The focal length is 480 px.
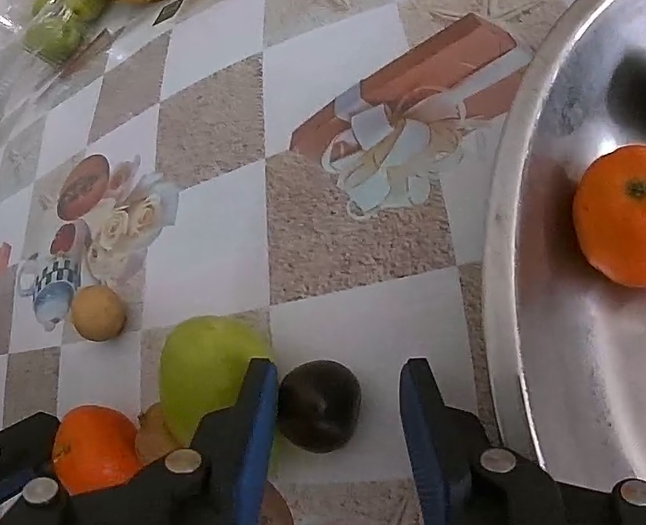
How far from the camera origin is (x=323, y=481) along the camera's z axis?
0.138 m

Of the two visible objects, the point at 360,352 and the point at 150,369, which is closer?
the point at 360,352

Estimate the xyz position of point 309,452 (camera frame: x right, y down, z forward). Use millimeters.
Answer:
(-5, 61, 144)

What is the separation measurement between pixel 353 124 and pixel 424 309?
76mm

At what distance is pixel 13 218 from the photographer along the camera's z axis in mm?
293

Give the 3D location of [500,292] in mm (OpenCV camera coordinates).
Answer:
(40, 7, 101)

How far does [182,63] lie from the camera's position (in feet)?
0.788

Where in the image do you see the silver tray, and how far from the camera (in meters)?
(521, 152), 0.108 meters

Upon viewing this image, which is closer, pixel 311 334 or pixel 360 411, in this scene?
pixel 360 411

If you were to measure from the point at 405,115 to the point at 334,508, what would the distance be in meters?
0.136

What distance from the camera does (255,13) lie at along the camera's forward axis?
8.87 inches

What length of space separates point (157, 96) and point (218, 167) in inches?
3.11

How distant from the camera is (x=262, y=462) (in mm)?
90

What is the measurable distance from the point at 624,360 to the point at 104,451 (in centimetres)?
17.1

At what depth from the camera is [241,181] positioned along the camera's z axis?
19.2cm

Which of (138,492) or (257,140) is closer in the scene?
(138,492)

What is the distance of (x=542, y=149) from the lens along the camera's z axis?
4.35 inches

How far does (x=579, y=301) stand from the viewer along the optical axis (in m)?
0.112
